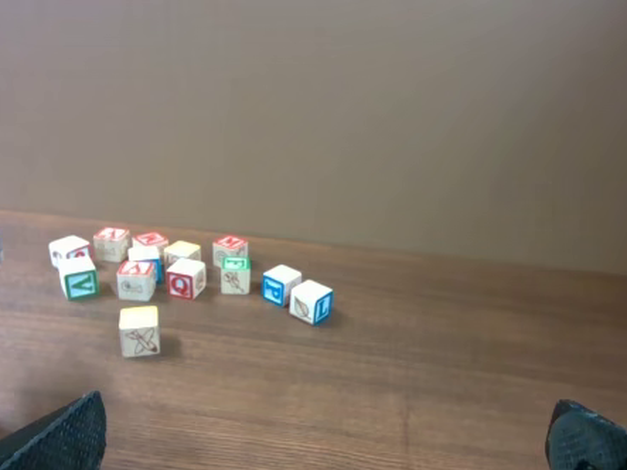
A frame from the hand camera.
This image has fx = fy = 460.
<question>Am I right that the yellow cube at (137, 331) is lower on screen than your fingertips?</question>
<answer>No.</answer>
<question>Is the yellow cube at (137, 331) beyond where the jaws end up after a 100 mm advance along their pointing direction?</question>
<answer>Yes.</answer>
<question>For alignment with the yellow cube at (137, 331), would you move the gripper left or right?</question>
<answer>Left.</answer>
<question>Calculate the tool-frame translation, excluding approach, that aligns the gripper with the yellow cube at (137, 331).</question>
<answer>157 mm to the left / 144 mm down.</answer>
